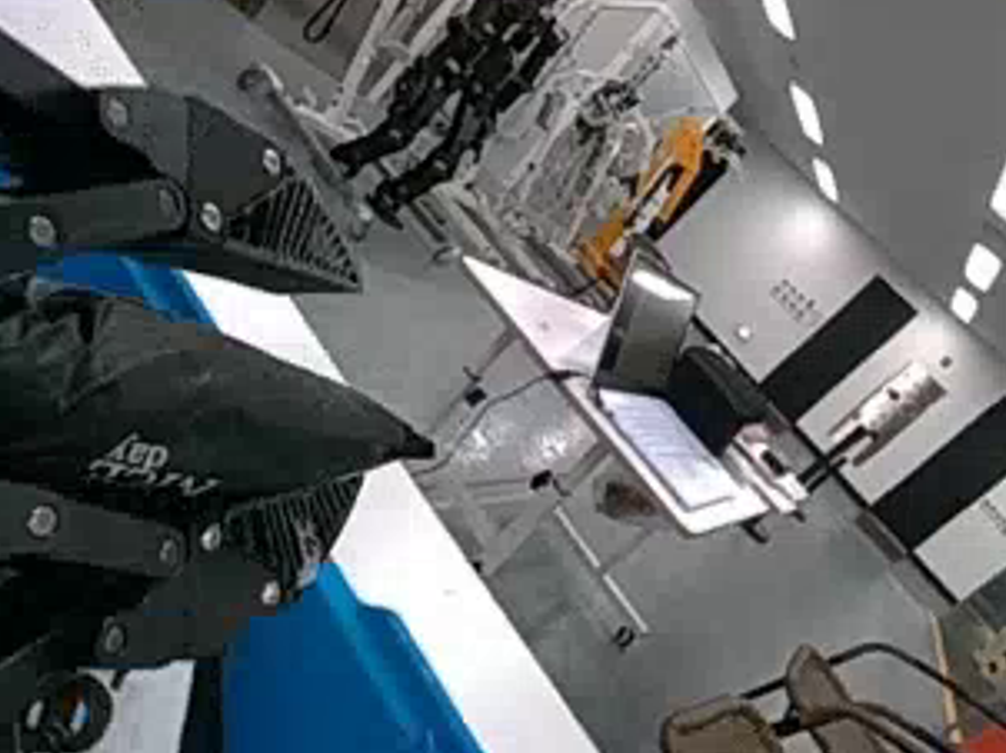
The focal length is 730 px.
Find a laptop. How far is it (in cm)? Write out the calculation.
Pixel: (654, 311)
Endpoints: (631, 262), (676, 498)
Apparent size = √((676 − 631)² + (498 − 262)²) = 240 px
Actual size ≈ 37.6 cm
Depth = focal length × actual size / apparent size = 730 × 37.6 / 240 = 114.4 cm
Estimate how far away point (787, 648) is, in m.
3.360
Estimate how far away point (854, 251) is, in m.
8.568
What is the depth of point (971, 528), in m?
8.711
